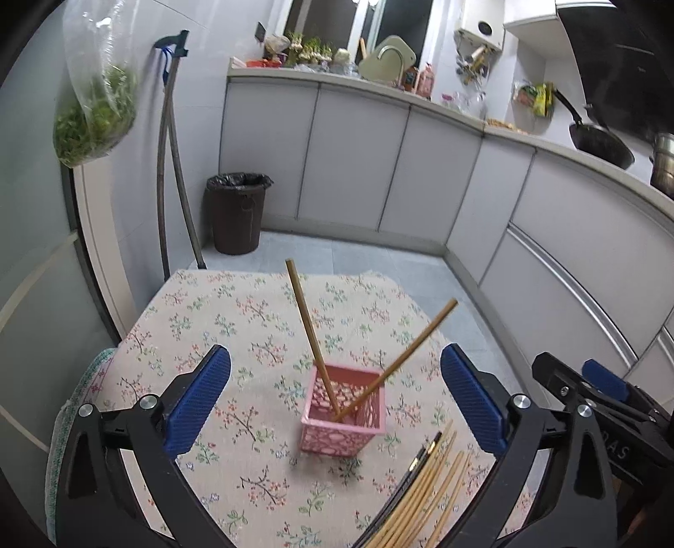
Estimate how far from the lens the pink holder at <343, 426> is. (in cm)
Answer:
20.5 cm
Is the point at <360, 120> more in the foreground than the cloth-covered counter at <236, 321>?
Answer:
no
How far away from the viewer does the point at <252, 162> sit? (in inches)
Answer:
41.7 in
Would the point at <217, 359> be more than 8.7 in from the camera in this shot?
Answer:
no
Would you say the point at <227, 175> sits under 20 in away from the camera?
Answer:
no
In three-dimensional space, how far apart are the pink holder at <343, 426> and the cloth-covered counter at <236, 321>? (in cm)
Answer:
27.1 cm
